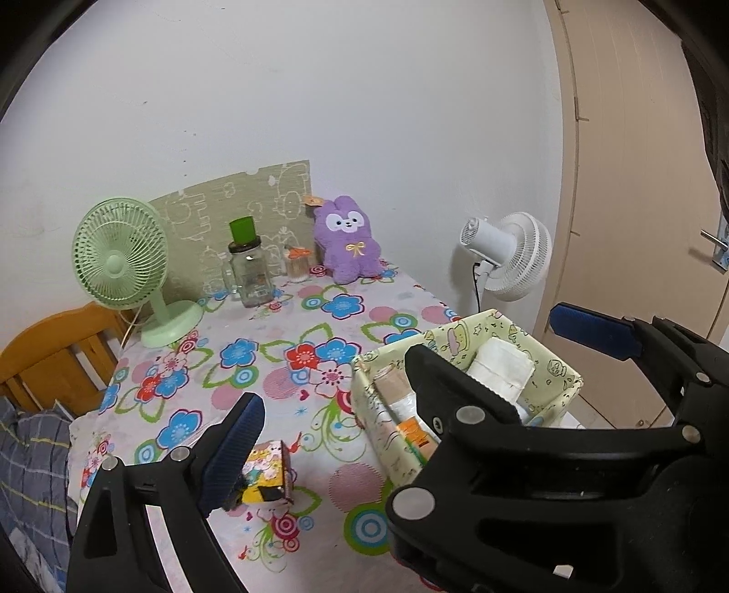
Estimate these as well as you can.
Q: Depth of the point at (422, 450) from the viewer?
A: approx. 8.6 in
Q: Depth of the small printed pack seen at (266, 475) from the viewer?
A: approx. 9.5 in
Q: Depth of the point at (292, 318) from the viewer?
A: approx. 20.7 in
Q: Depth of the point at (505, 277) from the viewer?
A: approx. 29.3 in
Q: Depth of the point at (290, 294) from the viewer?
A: approx. 23.8 in
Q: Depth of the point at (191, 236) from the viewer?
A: approx. 22.1 in
